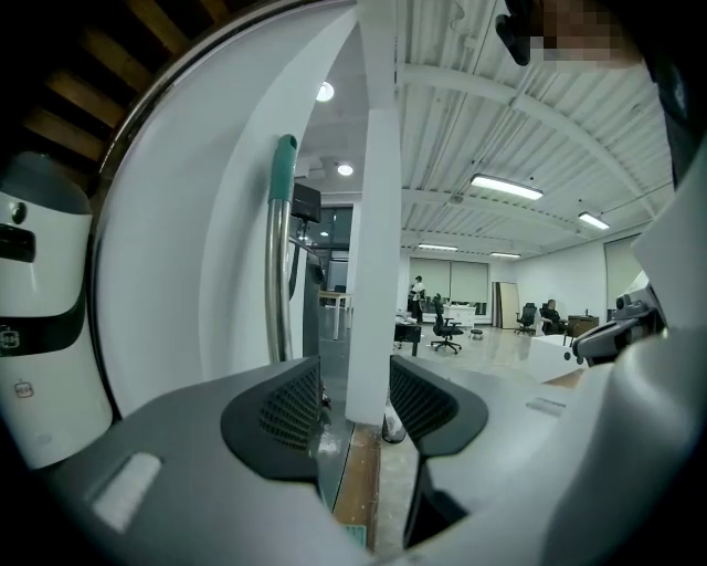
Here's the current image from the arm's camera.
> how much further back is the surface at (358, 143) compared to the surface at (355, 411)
316.7 cm
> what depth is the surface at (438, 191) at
251.1 cm
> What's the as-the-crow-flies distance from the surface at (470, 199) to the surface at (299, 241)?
308.7 cm
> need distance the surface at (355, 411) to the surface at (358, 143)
573.7 cm
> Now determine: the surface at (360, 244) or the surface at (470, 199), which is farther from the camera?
the surface at (470, 199)
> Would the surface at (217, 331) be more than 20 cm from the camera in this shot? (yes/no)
no
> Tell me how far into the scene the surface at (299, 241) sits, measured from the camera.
69.7 cm
